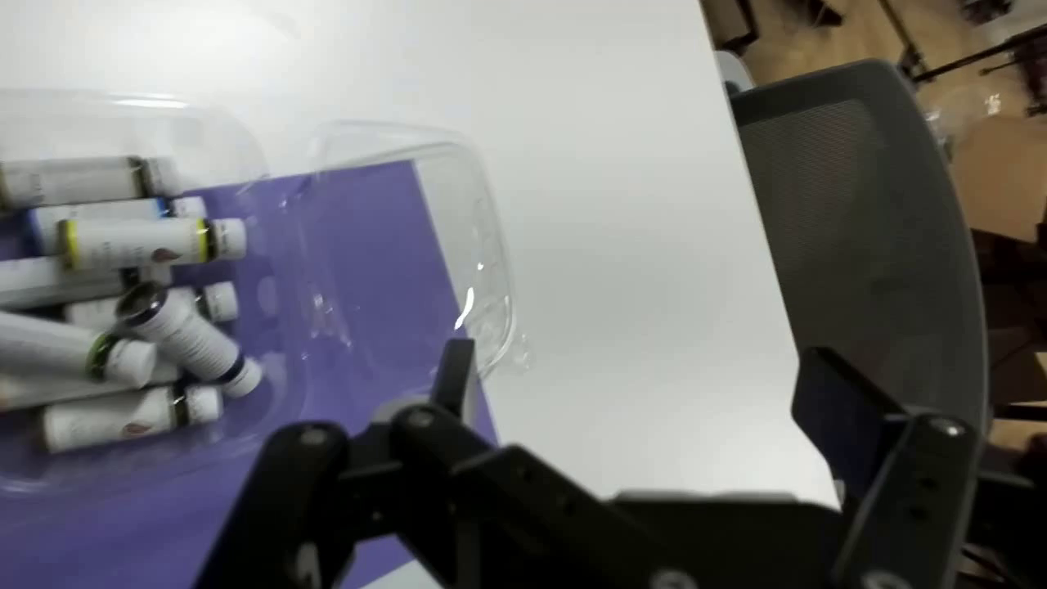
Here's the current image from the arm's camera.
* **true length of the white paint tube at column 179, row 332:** 3.1 inches.
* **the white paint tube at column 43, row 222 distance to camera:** 11.3 inches.
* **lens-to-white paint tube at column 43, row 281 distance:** 11.2 inches.
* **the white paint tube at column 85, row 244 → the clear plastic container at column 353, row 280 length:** 5.7 inches.
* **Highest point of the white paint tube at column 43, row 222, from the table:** 1.0 inches.
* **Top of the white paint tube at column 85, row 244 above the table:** 1.8 inches.
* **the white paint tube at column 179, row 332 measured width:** 1.0 inches.
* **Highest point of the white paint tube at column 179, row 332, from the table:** 2.2 inches.
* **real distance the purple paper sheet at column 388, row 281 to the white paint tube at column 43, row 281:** 7.1 inches.
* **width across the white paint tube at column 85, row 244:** 0.8 inches.
